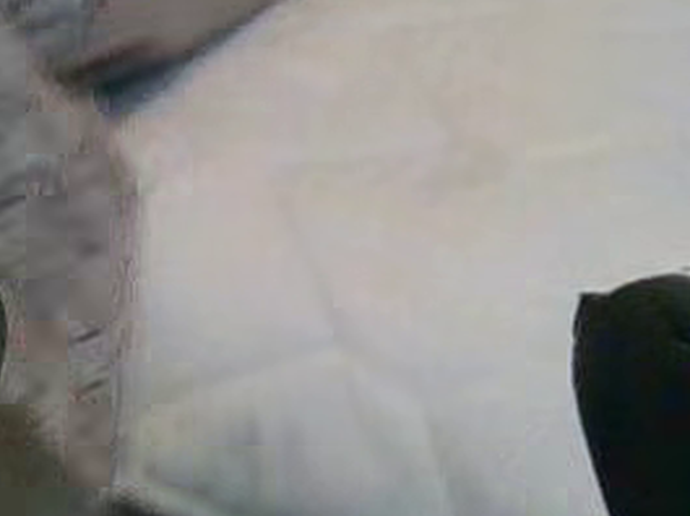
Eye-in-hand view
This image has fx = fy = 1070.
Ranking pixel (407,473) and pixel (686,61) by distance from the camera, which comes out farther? Pixel (686,61)
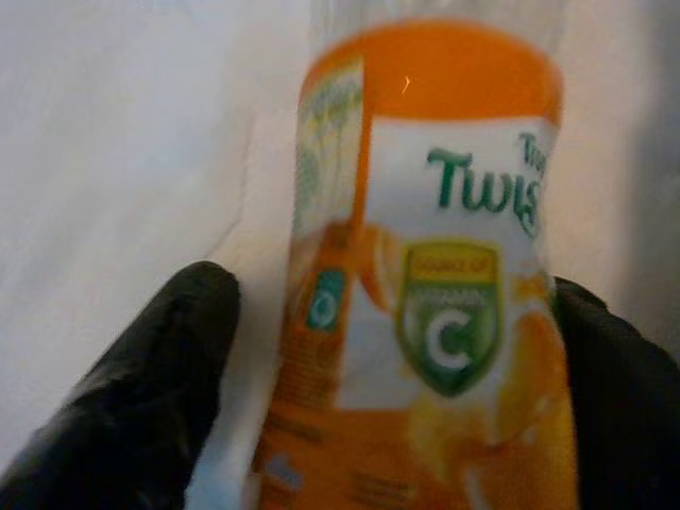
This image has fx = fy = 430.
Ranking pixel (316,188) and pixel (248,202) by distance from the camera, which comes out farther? Pixel (248,202)
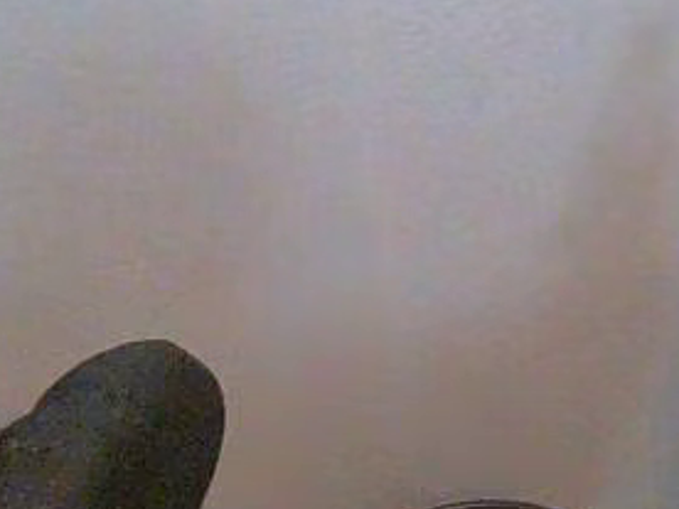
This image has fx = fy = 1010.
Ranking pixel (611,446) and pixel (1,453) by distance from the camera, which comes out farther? Pixel (611,446)
